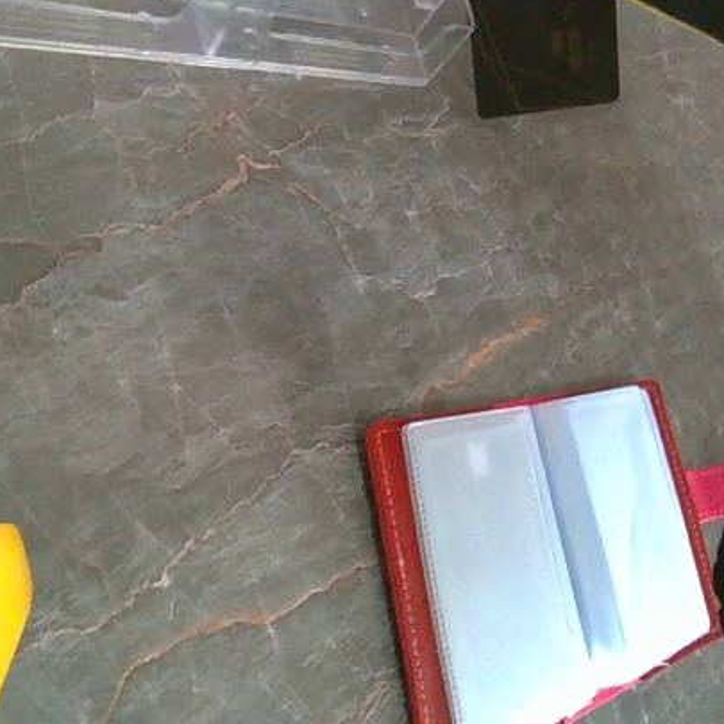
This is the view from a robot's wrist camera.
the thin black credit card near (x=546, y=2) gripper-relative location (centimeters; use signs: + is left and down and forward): -6.4, -5.8, +20.5
